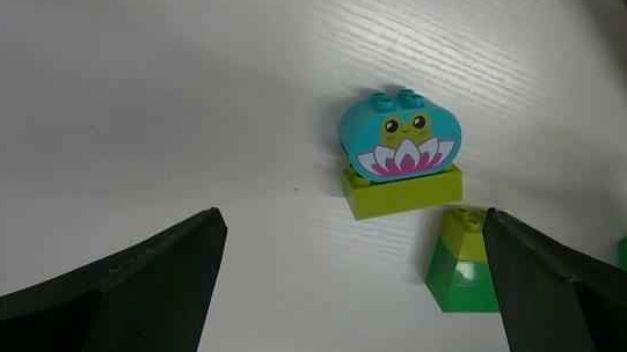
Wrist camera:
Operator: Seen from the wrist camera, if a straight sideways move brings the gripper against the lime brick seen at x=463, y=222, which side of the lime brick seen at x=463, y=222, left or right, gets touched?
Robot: Left.
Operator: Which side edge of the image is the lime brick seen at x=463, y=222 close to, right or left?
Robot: Right.
